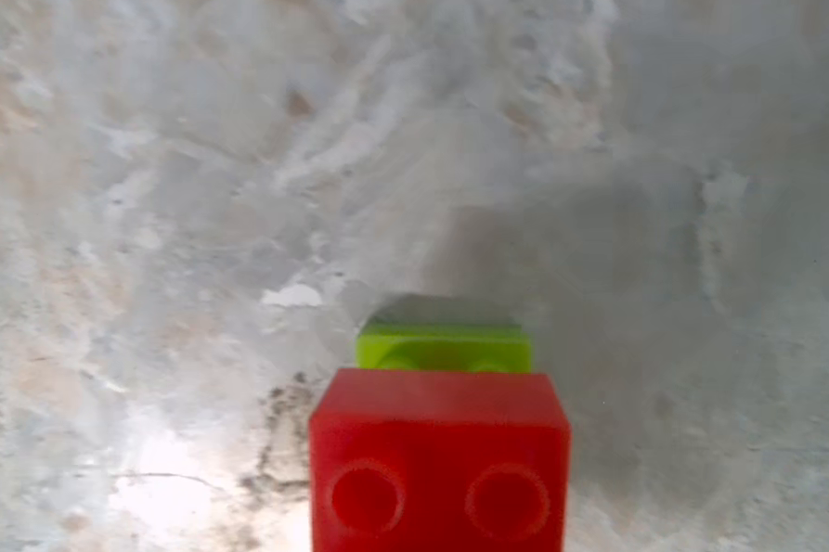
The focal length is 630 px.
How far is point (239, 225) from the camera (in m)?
0.12
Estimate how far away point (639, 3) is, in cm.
10.7
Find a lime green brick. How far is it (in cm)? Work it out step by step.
Pixel: (389, 343)
Endpoints: (356, 345), (531, 350)
Span in pixels = sqrt((531 - 356)^2 + (350 - 345)^2) = 175 px
Physical span: about 3.1 cm
Distance = focal length * physical span / span in pixels = 630 * 3.1 / 175 = 11.2 cm
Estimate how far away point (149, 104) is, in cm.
11.2
